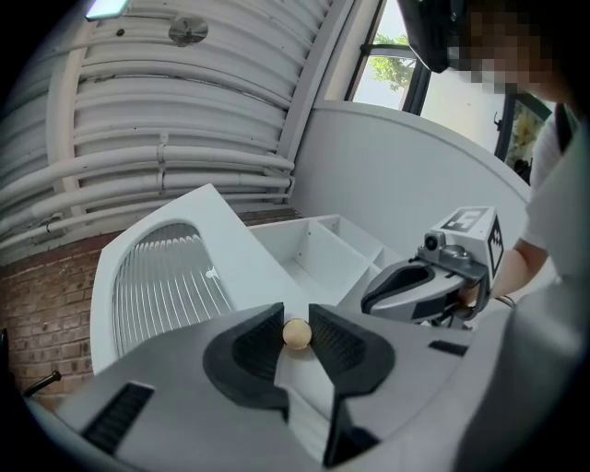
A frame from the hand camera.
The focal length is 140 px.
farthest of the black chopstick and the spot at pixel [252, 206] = Not in this picture.
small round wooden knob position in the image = [296, 333]
